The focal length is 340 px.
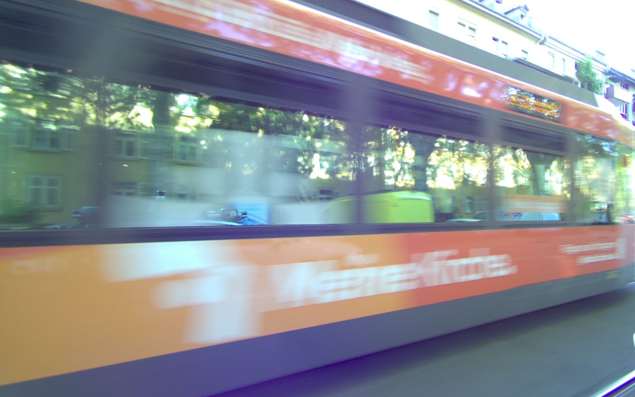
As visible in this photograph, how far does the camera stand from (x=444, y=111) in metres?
3.46

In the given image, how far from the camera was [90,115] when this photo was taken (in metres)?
1.88

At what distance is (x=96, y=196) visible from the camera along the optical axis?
1.89 meters

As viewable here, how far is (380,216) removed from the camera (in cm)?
288

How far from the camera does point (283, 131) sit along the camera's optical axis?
8.11ft

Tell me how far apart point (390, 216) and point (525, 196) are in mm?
2176

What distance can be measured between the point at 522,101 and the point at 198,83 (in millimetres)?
3746

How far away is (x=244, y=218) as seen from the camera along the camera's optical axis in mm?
2319

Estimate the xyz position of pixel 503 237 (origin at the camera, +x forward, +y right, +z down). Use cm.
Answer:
(378, 211, 43)

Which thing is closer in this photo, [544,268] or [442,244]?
[442,244]

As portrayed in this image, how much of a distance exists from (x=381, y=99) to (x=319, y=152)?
33.2 inches

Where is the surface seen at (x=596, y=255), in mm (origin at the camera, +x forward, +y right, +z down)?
(4898, 4110, 808)

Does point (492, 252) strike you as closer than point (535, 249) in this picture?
Yes

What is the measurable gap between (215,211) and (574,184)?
4.87 meters

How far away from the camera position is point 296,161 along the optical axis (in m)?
2.46

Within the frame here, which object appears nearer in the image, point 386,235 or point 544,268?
point 386,235

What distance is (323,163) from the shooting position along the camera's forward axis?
2529 millimetres

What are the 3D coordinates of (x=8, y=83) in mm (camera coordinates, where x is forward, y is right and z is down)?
(1707, -1538, -548)

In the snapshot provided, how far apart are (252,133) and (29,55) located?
1208mm

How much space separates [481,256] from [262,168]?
2.56m

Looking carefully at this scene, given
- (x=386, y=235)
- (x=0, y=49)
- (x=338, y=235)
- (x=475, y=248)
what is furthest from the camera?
(x=475, y=248)

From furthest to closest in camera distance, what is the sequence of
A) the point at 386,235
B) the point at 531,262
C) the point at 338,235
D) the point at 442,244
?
the point at 531,262, the point at 442,244, the point at 386,235, the point at 338,235

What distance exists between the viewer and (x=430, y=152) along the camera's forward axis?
6.81 metres
